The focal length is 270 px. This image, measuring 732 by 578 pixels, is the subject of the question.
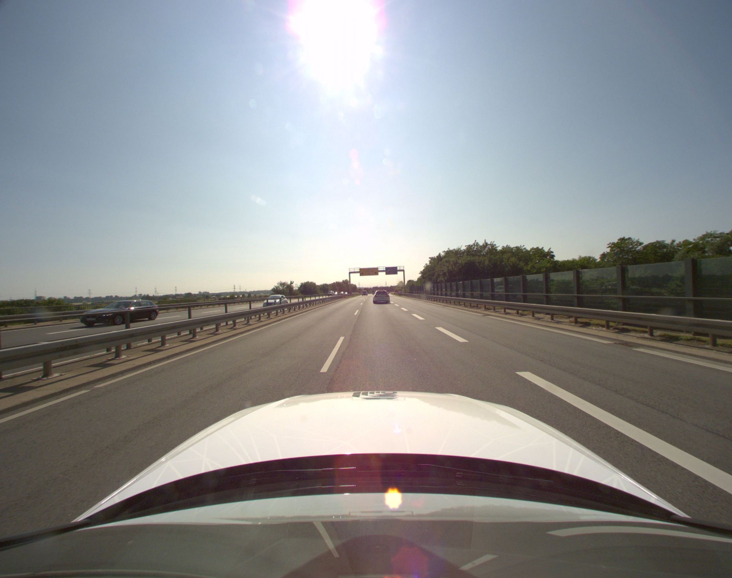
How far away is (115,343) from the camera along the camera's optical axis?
225 inches

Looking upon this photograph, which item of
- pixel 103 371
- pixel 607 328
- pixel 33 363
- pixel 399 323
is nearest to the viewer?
pixel 33 363

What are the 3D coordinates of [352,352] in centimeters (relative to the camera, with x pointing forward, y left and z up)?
(671, 45, -158)

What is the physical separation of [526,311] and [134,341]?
1622 centimetres

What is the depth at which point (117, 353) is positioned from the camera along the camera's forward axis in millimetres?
6657

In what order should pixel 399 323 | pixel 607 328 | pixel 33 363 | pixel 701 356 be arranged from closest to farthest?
pixel 33 363 < pixel 701 356 < pixel 607 328 < pixel 399 323

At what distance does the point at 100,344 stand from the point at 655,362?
10974 mm

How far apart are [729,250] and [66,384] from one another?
302 feet

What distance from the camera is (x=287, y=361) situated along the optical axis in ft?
20.0

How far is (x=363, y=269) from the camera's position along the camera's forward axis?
76751mm

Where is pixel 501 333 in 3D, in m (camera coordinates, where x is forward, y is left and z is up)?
(9.31, -4.45, -1.55)

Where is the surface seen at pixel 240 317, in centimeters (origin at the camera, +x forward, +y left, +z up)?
(1125, 536, -123)

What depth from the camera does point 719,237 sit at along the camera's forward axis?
56.3 m

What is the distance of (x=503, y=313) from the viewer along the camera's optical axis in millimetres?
14910

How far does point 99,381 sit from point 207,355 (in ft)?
6.64

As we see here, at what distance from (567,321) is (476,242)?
6243 cm

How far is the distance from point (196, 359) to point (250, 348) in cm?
140

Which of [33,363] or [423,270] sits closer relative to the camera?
[33,363]

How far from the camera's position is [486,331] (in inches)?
379

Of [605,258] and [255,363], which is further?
[605,258]

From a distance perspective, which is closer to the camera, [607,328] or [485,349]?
[485,349]

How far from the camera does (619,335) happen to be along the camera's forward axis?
7812mm

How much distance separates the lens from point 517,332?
9285mm
